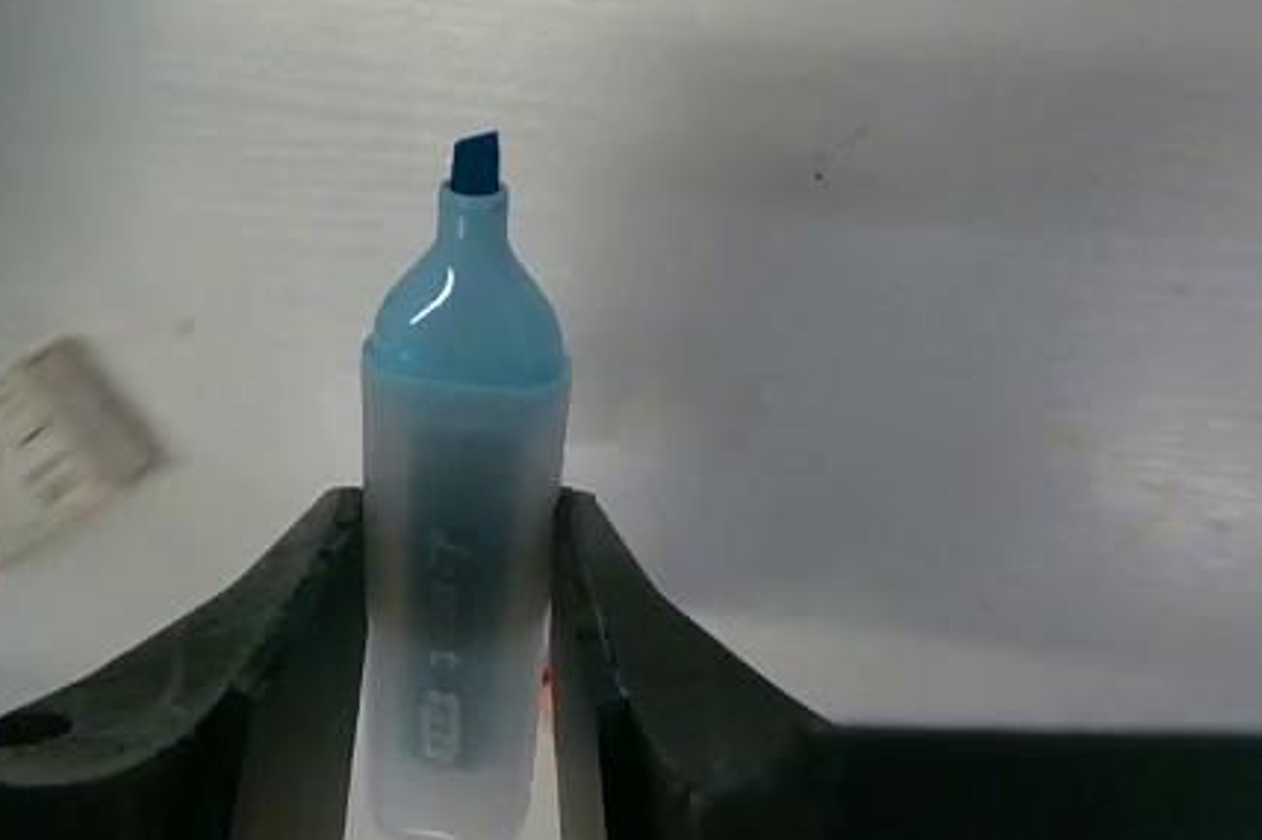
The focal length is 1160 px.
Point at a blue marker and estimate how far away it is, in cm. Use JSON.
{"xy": [461, 358], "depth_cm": 12.9}
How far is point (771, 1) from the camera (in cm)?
17.9
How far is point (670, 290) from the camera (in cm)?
20.0
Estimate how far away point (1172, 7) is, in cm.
16.9
